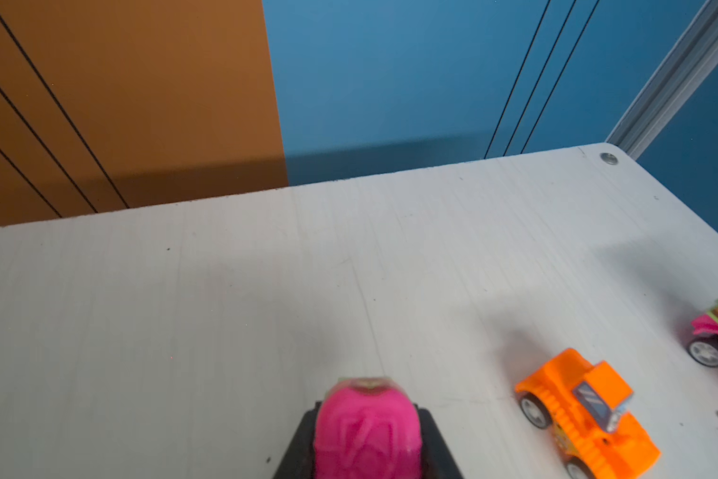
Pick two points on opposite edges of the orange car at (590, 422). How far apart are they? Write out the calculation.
Physical size: about 3.4 cm
Opposite edges: (557, 448), (633, 391)
Apparent size = sqrt((633 - 557)^2 + (448 - 391)^2) = 95 px
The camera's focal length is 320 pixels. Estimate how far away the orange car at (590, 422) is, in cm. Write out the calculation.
Depth = focal length * physical size / apparent size = 320 * 3.4 / 95 = 11.5 cm
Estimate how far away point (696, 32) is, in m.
0.444
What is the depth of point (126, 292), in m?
0.156
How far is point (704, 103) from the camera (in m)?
0.471
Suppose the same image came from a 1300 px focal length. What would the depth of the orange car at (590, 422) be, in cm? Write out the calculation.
Depth = focal length * physical size / apparent size = 1300 * 3.4 / 95 = 46.5 cm
